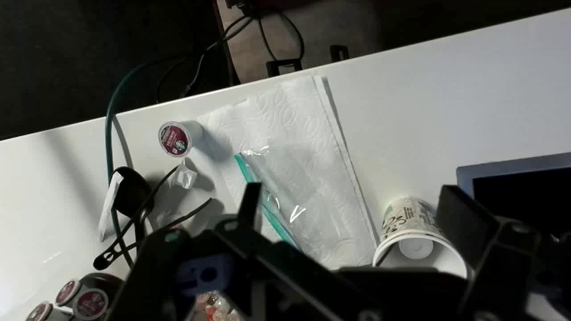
i need the depth for the paper towel at (290, 107)
(in inches)
The z-distance from the camera to the paper towel at (290, 107) is 16.8 inches.
From the viewpoint of this shot, is the small coffee pod at (176, 139) under 40 inches away?
yes
What's the camera depth reading for pixel (101, 146), in inches?
The depth at pixel (101, 146) is 20.7 inches.
Nearer to camera: pixel (357, 44), or pixel (51, 87)?
Of pixel (357, 44) and pixel (51, 87), the one in front from the camera's view is pixel (357, 44).
Is pixel (483, 157) more than 6.4 inches from where the picture was taken?
yes
